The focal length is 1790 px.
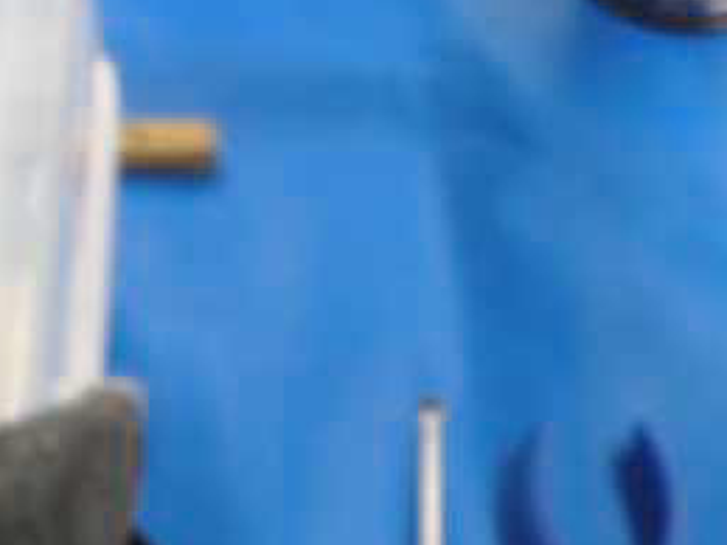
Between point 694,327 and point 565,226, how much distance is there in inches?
2.03

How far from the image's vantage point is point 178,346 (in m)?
0.484

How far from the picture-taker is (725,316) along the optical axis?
509mm

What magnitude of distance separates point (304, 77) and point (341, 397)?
13.5 cm

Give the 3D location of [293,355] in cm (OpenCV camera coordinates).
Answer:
(-1.9, 2.2, 48.3)

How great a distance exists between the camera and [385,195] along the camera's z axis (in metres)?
0.531

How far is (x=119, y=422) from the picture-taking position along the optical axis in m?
0.159

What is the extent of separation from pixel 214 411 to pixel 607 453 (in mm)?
104

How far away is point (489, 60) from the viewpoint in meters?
0.586

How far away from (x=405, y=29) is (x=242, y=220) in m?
0.109

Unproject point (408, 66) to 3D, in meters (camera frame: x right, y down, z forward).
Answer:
(0.015, -0.066, 0.579)

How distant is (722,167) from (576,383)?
0.368 ft

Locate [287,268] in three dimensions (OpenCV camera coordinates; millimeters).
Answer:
(-21, -1, 508)

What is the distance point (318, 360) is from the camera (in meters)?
0.483

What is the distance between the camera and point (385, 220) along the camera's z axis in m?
0.524

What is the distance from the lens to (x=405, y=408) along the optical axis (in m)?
0.472

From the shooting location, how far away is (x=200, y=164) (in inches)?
20.77

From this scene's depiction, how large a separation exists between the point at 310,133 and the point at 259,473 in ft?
0.439
